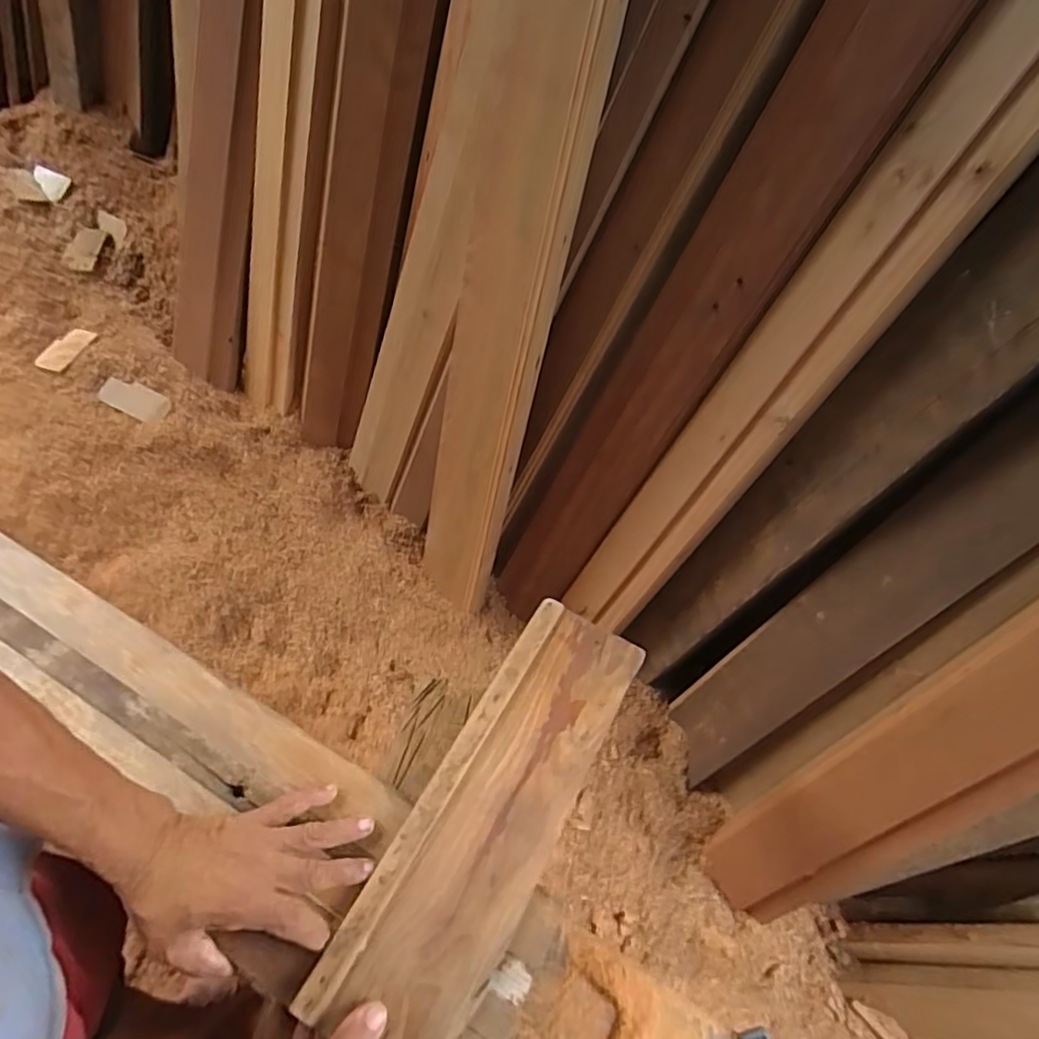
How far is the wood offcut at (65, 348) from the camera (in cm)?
100.6
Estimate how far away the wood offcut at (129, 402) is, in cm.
100.0
